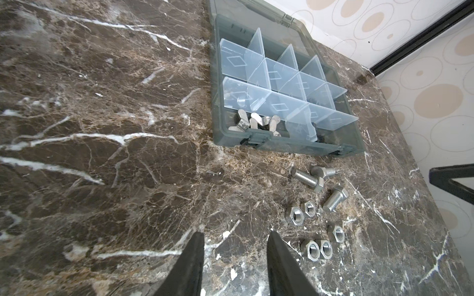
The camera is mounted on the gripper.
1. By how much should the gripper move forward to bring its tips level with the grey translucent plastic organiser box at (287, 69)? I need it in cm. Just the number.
24.9
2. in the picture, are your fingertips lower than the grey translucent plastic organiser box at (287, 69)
yes
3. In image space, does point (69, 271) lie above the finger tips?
no
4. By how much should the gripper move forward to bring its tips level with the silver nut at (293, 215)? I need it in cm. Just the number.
12.0
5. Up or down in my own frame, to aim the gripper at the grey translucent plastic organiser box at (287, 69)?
up
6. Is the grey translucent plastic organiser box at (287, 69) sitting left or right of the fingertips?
right
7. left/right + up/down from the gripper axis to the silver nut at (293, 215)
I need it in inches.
right: 3.5; down: 4.4
